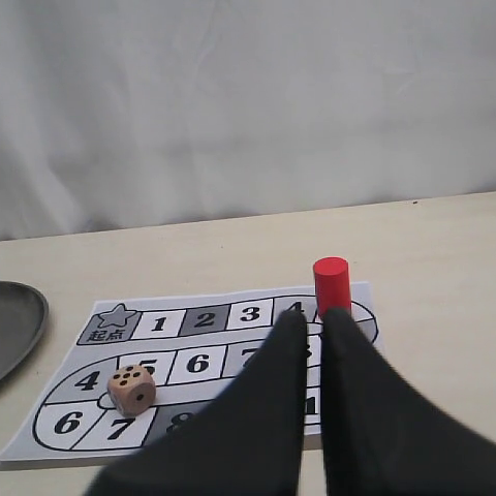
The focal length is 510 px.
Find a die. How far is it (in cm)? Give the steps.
Location: (131, 389)
Edges: (119, 369), (145, 410)
Span in the image = √((145 - 119)² + (410 - 369)²) = 49 px
True span ≈ 3.9 cm
Depth = focal length × true span / span in the image = 510 × 3.9 / 49 = 40.6 cm
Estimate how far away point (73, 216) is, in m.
0.747
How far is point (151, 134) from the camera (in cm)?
69.5
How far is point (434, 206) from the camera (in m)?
0.706
